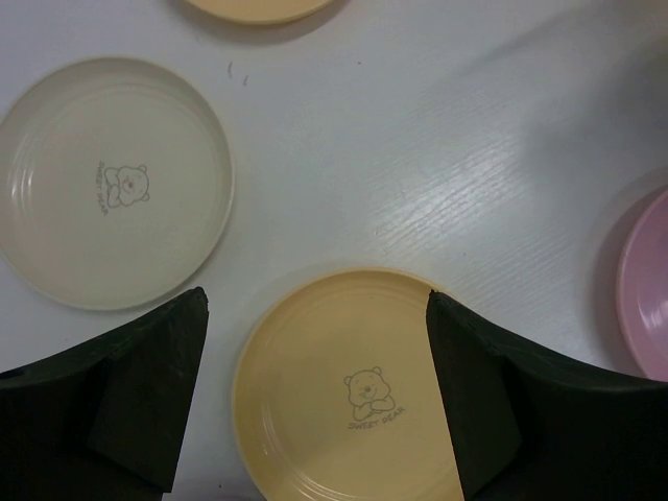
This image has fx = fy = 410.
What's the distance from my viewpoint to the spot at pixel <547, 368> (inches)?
3.0
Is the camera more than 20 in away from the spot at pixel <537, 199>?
No
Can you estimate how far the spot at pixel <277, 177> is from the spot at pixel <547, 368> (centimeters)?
28.1
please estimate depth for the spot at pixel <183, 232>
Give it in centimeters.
32.6
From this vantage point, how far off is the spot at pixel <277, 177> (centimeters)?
33.1
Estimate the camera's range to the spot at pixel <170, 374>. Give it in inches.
4.5
